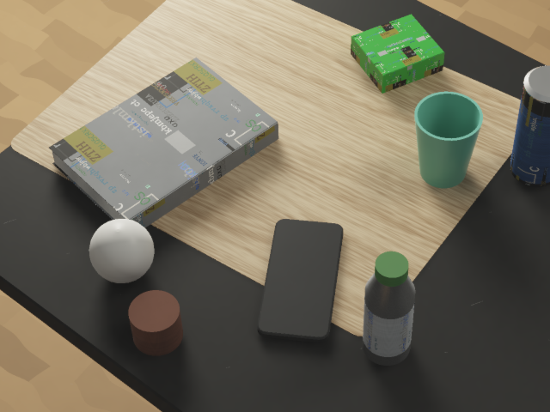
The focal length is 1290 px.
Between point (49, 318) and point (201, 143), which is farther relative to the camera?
point (201, 143)

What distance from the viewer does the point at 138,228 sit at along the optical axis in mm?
1276

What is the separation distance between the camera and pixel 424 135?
1313 millimetres

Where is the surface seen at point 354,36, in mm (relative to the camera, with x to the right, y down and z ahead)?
(92, -196, 1488)

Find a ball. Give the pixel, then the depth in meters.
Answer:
(121, 251), 1.258 meters

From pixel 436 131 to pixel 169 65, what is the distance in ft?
1.094

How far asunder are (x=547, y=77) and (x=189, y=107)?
39.2 cm

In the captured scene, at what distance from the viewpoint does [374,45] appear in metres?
1.477

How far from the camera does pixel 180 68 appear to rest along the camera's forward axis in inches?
57.71

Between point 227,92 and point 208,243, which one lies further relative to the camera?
point 227,92

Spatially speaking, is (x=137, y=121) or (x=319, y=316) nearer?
(x=319, y=316)

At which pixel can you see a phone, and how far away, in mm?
[301,281], 1289 mm

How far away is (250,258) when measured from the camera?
1.320 meters

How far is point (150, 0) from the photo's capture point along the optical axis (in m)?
2.827

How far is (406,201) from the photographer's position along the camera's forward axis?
4.474ft

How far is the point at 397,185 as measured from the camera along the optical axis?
1.378 meters

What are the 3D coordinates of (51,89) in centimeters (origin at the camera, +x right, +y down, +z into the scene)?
(-45.9, -24.0, 265.5)

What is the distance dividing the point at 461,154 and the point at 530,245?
4.59 inches

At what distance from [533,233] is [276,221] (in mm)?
266
